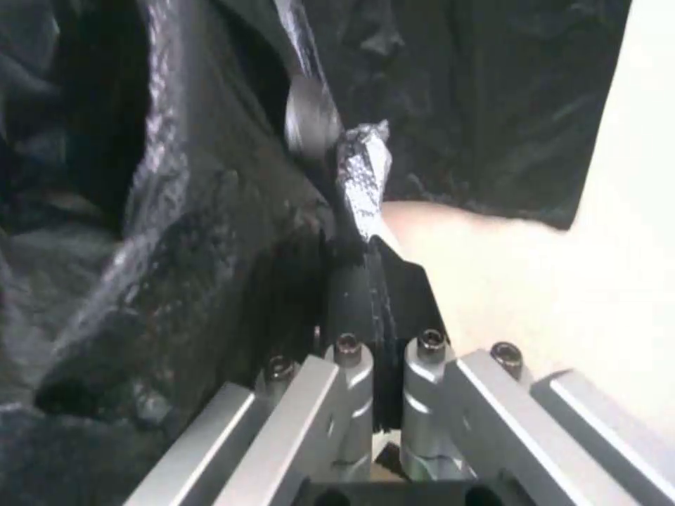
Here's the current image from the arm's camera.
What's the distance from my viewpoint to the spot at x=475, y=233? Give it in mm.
359 mm.
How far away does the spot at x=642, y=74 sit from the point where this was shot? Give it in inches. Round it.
9 in.
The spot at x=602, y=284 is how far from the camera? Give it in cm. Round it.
32 cm.
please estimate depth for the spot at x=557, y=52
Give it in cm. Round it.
25 cm.
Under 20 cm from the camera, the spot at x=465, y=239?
No.
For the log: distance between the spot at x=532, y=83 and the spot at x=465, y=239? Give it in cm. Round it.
14 cm.
